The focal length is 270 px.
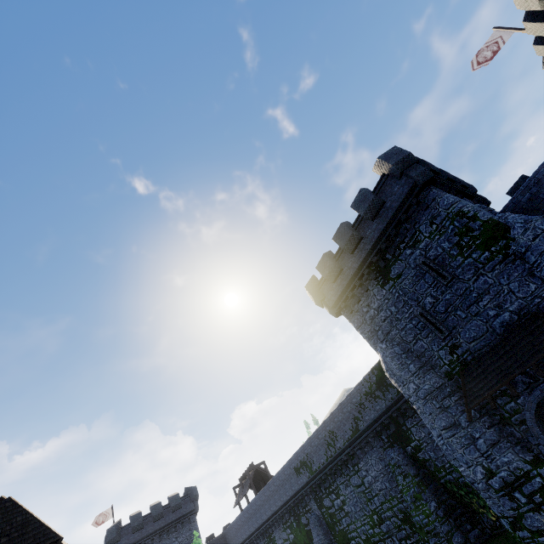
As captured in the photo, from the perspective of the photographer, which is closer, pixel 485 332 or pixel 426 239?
pixel 485 332

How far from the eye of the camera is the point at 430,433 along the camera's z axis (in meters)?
17.8

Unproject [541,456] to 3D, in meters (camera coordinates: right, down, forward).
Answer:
(11.33, 7.73, 11.42)

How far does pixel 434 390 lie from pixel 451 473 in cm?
728

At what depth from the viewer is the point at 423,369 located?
49.2 ft

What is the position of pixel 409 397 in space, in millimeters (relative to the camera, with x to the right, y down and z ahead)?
(7736, 7065, 15328)

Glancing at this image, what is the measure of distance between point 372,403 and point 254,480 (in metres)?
29.3

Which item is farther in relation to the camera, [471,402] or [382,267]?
[382,267]

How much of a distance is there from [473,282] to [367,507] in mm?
20136

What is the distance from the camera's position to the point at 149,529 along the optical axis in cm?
3631

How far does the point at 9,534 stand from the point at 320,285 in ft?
67.2

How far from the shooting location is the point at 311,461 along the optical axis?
2588 centimetres

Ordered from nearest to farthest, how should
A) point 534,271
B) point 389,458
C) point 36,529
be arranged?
1. point 534,271
2. point 36,529
3. point 389,458

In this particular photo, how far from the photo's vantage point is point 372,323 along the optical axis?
17.7 m

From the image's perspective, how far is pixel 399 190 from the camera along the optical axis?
15680 millimetres

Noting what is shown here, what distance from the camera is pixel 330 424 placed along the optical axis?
24000 mm

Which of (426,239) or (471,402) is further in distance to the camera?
(426,239)

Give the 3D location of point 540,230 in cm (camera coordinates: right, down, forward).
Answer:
(1126, -173, 1142)

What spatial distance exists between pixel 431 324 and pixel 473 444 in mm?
5662

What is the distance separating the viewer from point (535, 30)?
49.7ft

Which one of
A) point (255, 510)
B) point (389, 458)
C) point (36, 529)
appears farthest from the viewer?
point (255, 510)

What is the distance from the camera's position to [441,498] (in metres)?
17.0

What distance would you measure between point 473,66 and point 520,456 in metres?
25.1
